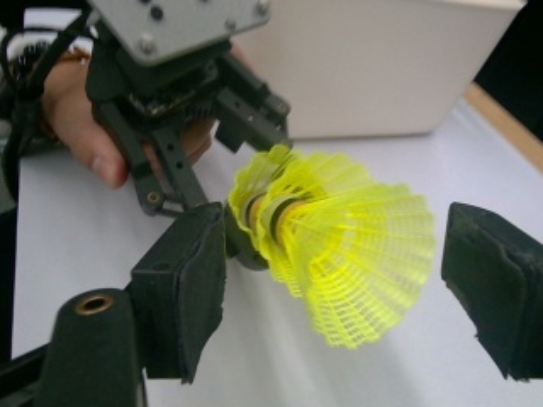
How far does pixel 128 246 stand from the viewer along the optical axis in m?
0.253

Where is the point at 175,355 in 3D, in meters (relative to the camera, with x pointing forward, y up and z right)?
(0.070, -0.028, -0.018)

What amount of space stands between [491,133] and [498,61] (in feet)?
3.668

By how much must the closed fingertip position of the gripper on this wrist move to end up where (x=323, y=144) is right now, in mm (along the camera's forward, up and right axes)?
(249, 64, 33)

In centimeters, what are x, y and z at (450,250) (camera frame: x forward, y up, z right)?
(9.5, -1.3, 4.8)

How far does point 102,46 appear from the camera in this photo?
0.182 metres

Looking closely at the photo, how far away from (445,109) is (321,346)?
0.279 m

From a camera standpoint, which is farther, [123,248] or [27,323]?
[123,248]

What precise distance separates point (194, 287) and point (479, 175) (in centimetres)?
38.5

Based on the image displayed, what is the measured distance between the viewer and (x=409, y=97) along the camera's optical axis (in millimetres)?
342

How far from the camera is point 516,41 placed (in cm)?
122.1

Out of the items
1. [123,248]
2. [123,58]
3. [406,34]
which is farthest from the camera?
[406,34]

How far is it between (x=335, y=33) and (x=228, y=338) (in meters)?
0.224

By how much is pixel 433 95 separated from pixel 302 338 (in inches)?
10.38

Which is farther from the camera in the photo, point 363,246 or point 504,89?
point 504,89

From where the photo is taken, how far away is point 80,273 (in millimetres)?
235

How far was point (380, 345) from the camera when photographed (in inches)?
9.24

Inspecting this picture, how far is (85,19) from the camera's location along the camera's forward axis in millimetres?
181

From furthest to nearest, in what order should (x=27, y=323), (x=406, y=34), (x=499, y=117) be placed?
(x=499, y=117), (x=406, y=34), (x=27, y=323)

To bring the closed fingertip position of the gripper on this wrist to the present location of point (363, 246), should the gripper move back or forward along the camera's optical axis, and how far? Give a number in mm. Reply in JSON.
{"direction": "forward", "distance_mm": 37}

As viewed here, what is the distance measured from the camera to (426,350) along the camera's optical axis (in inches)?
9.35

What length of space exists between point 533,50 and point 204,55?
1.458 m

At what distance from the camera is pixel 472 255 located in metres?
0.084

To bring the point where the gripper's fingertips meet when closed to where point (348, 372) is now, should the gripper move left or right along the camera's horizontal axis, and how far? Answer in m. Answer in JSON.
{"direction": "right", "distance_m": 0.029}

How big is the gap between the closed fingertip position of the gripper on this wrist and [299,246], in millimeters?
32

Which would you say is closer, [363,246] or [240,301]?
[363,246]

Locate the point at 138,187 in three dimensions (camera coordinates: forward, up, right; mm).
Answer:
(181, 8, -63)
